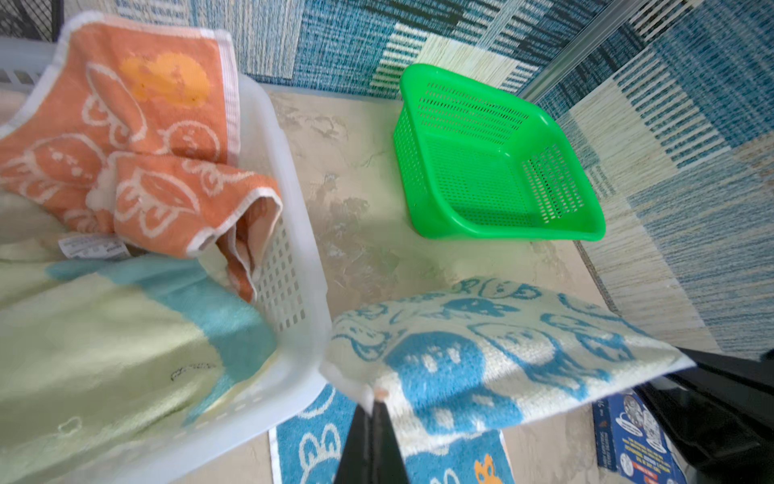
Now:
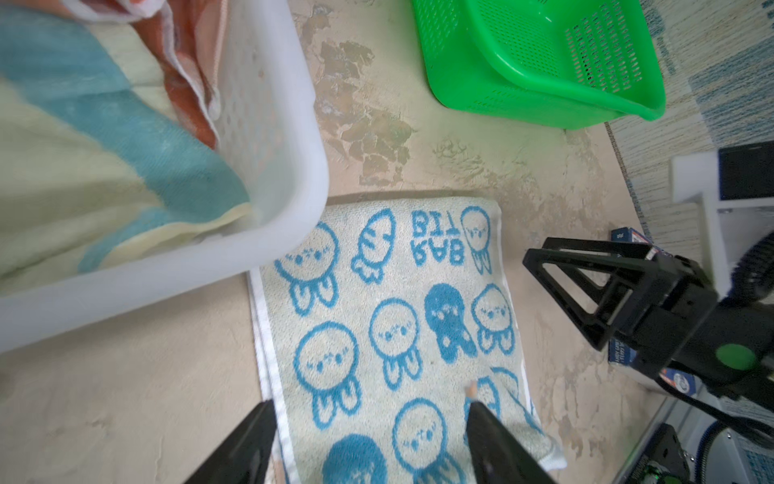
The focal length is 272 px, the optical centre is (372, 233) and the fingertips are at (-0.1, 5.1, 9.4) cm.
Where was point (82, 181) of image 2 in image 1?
[173, 346]
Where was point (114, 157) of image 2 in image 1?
[191, 324]
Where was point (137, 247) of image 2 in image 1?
[217, 406]
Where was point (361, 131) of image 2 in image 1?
[359, 266]
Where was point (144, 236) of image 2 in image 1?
[220, 400]
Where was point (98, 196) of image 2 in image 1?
[180, 356]
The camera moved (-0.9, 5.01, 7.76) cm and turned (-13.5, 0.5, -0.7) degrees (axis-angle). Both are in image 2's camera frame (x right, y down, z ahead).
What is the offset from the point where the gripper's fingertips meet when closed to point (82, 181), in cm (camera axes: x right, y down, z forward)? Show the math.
Match in image 1: (173, 346)
Lens distortion: small
With the camera's turn undone = (173, 346) rotated by (13.5, -0.5, 0.7) degrees = (181, 275)
Parallax in x = 181 - 82 = 99 px
Pixels from centre = 181 - 372 = -191 px
Depth = (focal length * move right - pixels from centre * move ahead) / parallax = (272 * (-0.9) - (-191) * 7.76) / 99 = (-244.8 - (-1482.16)) / 99 = 1237.36 / 99 = 12.5 cm
Right of the camera = (x - centre x) * depth / focal length = (82 - 372) * 12.5 / 272 = -13.3 cm
Down from the camera = (y - centre y) * depth / focal length = (181 - 233) * 12.5 / 272 = -2.4 cm
Offset = (right, down, depth) - fingertips = (-13.3, -2.4, 12.5) - (-0.1, 5.1, 9.4) = (-13.2, -7.5, 3.1) cm
Between the fingers? no
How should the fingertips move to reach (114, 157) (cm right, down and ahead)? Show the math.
Match in image 1: (191, 324)
Lens distortion: small, but non-square pixels can throw off triangulation
Depth by eye ≈ 13.8 cm
Right of the camera ≈ -13.1 cm
Down from the camera ≈ -3.6 cm
Offset = (right, down, depth) - fingertips = (-13.1, -3.6, 13.8) - (-0.1, 5.1, 9.4) = (-13.0, -8.7, 4.4) cm
Between the fingers? no
